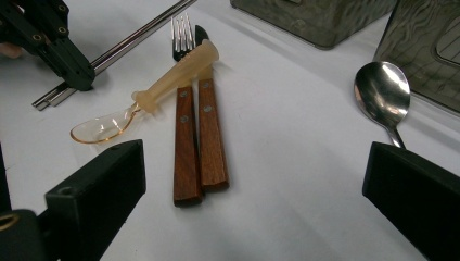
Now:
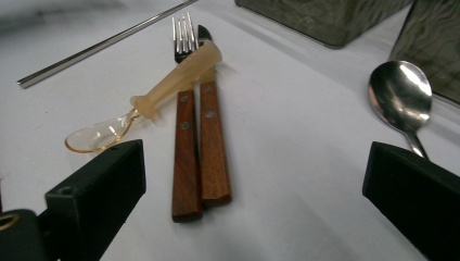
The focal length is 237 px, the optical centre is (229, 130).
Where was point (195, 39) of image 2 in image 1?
[193, 39]
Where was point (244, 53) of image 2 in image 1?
[240, 53]
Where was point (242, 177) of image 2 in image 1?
[238, 166]
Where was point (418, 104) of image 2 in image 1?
[398, 102]
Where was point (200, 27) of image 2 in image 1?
[197, 27]
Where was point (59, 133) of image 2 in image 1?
[63, 125]
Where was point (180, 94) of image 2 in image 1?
[179, 90]
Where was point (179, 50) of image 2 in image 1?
[177, 49]
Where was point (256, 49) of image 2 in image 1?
[251, 49]
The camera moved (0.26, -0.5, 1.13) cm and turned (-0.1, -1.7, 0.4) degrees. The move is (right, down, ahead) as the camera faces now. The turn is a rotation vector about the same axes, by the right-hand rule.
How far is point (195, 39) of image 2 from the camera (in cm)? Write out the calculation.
Same point in image 1: (193, 39)
Lens distortion: small
With the camera's turn undone = (193, 39) rotated by (0.1, 1.7, -0.4) degrees = (200, 39)
Shift in x = 200 - 195 = 5 px, too small to triangulate
Depth by eye ≈ 23.8 cm
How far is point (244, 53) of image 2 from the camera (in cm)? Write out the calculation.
Same point in image 1: (240, 53)
Lens distortion: small
With the camera's turn undone = (240, 53) rotated by (0.1, 1.7, -0.4) degrees = (247, 52)
Shift in x = 247 - 244 = 3 px, too small to triangulate
Depth by eye ≈ 21.6 cm
